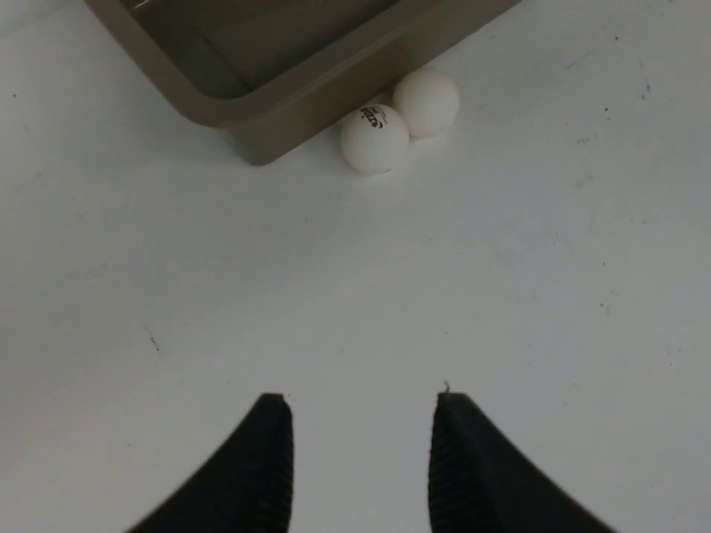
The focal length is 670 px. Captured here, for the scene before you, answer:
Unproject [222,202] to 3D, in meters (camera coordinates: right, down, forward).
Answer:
(-0.080, -0.038, 0.401)

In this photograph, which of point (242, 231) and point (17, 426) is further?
point (242, 231)

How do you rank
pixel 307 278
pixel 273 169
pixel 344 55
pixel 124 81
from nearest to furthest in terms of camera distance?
pixel 344 55 → pixel 307 278 → pixel 273 169 → pixel 124 81

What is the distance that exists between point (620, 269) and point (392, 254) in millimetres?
127

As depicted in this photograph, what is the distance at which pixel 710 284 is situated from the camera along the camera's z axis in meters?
0.371

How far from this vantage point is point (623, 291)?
14.58 inches

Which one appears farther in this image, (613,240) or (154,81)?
(613,240)

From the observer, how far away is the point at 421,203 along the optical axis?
15.66 inches

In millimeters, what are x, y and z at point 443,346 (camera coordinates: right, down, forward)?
(47, 43, 357)

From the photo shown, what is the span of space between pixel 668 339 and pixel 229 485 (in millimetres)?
329

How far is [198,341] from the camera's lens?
361 mm

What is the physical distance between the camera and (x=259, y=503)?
0.269 feet

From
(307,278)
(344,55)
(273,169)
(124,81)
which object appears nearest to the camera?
(344,55)

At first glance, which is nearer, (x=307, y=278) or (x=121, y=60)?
(x=307, y=278)

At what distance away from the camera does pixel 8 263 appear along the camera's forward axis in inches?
15.14

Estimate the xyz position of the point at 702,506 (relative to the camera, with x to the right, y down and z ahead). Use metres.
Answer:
(0.165, 0.114, 0.320)

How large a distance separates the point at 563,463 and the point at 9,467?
27.4cm

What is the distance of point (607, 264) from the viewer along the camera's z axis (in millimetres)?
378

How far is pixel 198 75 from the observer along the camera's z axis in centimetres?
44.5

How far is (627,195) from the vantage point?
398mm

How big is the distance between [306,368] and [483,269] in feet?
0.375

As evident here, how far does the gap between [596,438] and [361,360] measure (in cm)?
12.4

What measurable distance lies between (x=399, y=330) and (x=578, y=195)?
0.138 meters
